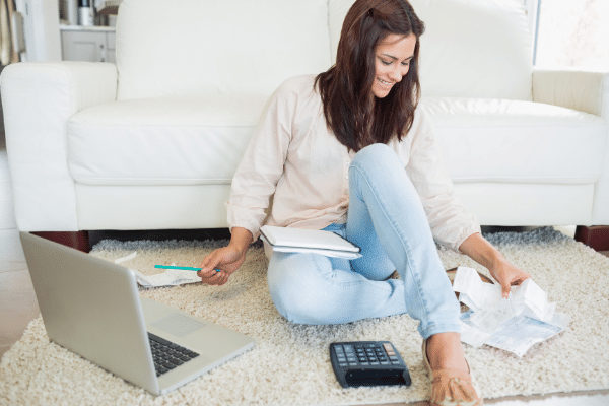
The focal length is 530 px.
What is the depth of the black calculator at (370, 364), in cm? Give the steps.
Edges: (331, 365), (404, 362)
Real size ≈ 12.5 cm
Size in the image = sqrt((404 - 331)^2 + (365 - 362)^2) = 73 px
Distance = focal length * real size / size in the image = 530 * 12.5 / 73 = 90.8 cm
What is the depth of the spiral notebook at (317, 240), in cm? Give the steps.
Edges: (260, 237), (359, 247)
Real size ≈ 18.6 cm
Size in the image = sqrt((359 - 260)^2 + (247 - 237)^2) = 100 px
Distance = focal length * real size / size in the image = 530 * 18.6 / 100 = 98.6 cm
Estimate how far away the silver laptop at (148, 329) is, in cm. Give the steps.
Edges: (20, 232), (243, 353)
Real size ≈ 41.6 cm
Size in the image = sqrt((243 - 20)^2 + (353 - 232)^2) = 254 px
Distance = focal length * real size / size in the image = 530 * 41.6 / 254 = 86.8 cm
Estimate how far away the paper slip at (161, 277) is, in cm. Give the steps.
Edges: (119, 257), (194, 283)
Real size ≈ 20.0 cm
Size in the image = sqrt((194 - 119)^2 + (283 - 257)^2) = 79 px
Distance = focal length * real size / size in the image = 530 * 20.0 / 79 = 134.2 cm
